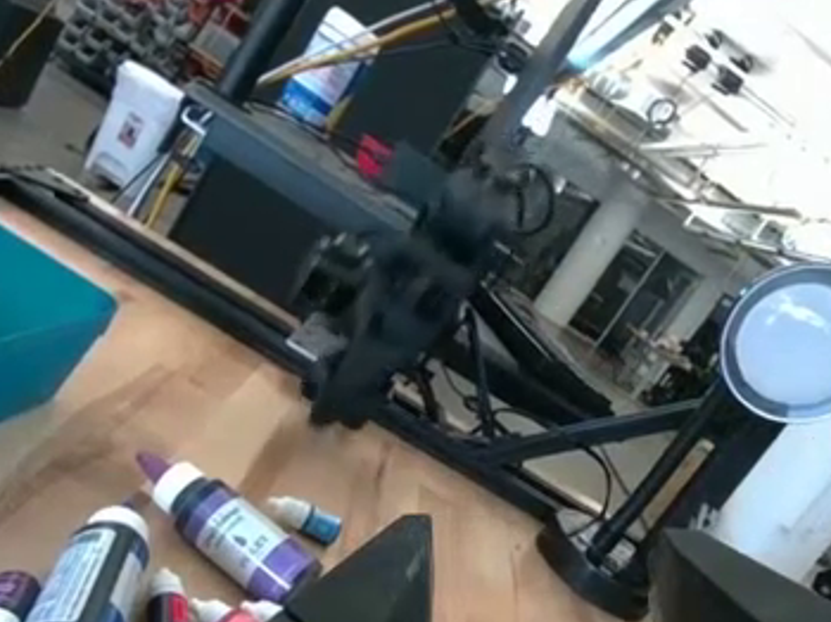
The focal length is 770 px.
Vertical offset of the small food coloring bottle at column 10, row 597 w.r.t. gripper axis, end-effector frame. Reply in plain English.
Shift 94 mm down to line up.
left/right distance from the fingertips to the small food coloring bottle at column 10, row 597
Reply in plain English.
174 mm to the left.
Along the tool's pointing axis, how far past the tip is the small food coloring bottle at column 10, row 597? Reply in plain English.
Around 132 mm forward.
